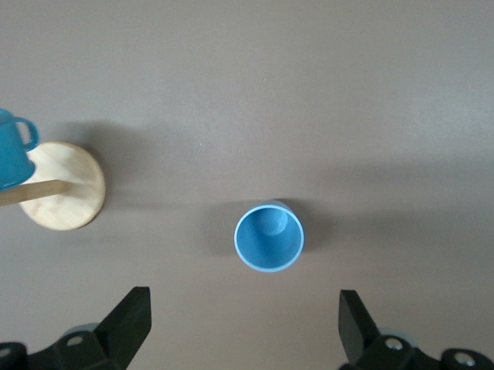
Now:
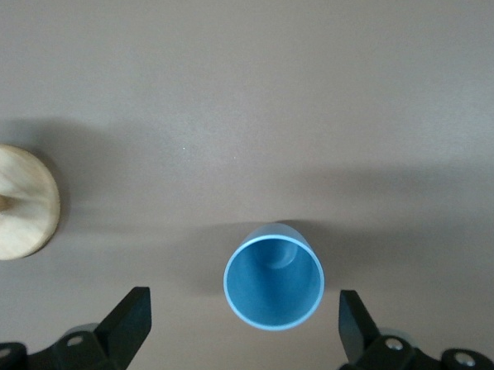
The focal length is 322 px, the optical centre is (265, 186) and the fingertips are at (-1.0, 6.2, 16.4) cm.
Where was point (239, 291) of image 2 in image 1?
[244, 245]
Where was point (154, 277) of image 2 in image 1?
[178, 243]
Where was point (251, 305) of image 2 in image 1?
[253, 255]
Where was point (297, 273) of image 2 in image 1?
[287, 237]
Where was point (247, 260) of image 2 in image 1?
[249, 226]
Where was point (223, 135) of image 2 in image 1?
[231, 134]
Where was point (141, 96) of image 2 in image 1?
[168, 103]
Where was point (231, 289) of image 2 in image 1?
[239, 243]
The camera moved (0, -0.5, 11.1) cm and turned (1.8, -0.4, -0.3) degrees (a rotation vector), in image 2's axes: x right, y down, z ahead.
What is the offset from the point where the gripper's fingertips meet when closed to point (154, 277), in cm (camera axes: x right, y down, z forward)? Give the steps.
In image 1: (178, 243)
Lens distortion: small
Corrected for the turn = (178, 243) rotated by (-1.8, 0.4, 0.3) degrees = (180, 253)
Shift in x = 180 - 154 = 26 px
Pixels from centre = 180 - 265 = -85 px
Depth = (focal length * move right - pixels from centre * move ahead) / shift = (322 * 0 - (-85) * 11.1) / 26 = (0 - (-943.5)) / 26 = 943.5 / 26 = 36.3 cm
Right of the camera ~ -12.7 cm
Down from the camera ~ 10.3 cm
Offset = (right, down, depth) - fingertips = (-12.7, 10.3, 36.3) - (-1.0, 6.2, 16.4) = (-11.7, 4.1, 19.9) cm
Between the fingers? no
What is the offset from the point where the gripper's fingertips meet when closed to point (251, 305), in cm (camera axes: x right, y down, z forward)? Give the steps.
In image 1: (253, 255)
Lens distortion: small
Corrected for the turn = (253, 255) rotated by (-1.8, 0.4, 0.3) degrees = (255, 266)
Shift in y = 266 - 305 = -39 px
Pixels from centre = 266 - 186 = 80 px
Depth = (focal length * move down - pixels from centre * move ahead) / shift = (322 * (-0.5) - 80 * 11.1) / (-39) = (-161 - 888) / (-39) = -1049 / (-39) = 26.9 cm
Right of the camera = (x - centre x) * depth / focal length = (251 - 265) * 26.9 / 322 = -1.2 cm
Down from the camera = (y - centre y) * depth / focal length = (305 - 186) * 26.9 / 322 = 9.9 cm
Offset = (right, down, depth) - fingertips = (-1.2, 9.9, 26.9) - (-1.0, 6.2, 16.4) = (-0.2, 3.7, 10.5) cm
Between the fingers? no
